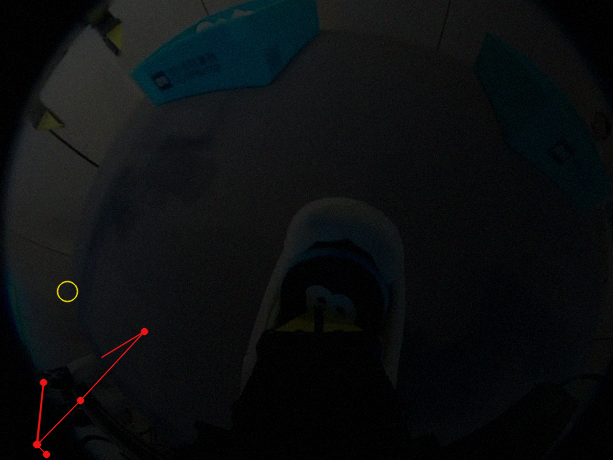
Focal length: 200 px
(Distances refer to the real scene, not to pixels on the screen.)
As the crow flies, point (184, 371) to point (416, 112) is 0.451m.
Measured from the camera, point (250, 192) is 0.205m away.
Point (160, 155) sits 0.246m from the camera.
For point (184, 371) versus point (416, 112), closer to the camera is point (184, 371).
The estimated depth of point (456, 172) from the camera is 0.192m.
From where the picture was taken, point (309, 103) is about 0.233m away.
